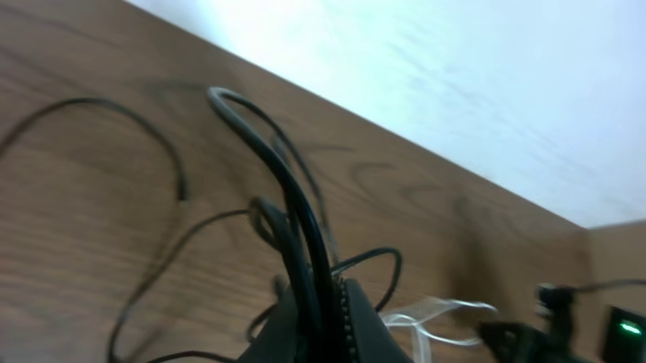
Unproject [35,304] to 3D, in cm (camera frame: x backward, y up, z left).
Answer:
(-27.2, -10.2, 24.2)

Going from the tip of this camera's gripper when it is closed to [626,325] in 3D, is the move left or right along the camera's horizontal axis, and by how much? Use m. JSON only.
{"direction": "right", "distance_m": 0.308}

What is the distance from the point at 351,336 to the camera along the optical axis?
65mm

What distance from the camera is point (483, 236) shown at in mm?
640

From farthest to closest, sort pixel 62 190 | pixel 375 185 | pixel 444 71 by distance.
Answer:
pixel 375 185 > pixel 444 71 > pixel 62 190

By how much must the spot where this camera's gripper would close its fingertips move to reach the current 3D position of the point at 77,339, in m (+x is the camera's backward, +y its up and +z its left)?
(-0.183, -0.102, 0.212)

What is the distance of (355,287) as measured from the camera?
87 mm

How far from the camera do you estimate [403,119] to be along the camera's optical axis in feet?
1.784

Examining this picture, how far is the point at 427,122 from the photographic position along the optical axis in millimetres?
545

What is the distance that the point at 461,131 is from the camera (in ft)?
1.824

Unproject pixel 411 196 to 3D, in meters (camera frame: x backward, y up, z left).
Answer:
(-0.559, -0.024, -0.146)

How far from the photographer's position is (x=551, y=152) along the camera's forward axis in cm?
58.4

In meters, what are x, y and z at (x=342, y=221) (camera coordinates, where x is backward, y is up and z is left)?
(-0.466, -0.056, -0.025)

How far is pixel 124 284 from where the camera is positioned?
0.308 meters

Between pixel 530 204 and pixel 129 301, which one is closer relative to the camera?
pixel 129 301

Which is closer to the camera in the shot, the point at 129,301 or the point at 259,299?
the point at 129,301

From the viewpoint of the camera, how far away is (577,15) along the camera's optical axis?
34.4cm

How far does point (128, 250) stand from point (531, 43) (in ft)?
1.624

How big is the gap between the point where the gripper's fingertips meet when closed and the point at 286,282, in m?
0.317

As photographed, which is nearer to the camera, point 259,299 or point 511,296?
point 259,299

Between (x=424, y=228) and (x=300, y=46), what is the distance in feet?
1.140

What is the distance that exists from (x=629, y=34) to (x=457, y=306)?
16.84 inches

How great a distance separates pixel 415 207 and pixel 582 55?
300 millimetres

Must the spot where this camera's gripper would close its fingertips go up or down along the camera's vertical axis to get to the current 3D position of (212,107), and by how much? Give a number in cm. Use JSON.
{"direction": "up", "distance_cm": 12.4}

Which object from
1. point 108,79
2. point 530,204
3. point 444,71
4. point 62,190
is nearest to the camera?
point 62,190

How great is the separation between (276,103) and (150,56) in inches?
6.38

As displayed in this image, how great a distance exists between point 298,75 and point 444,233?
36.5 cm
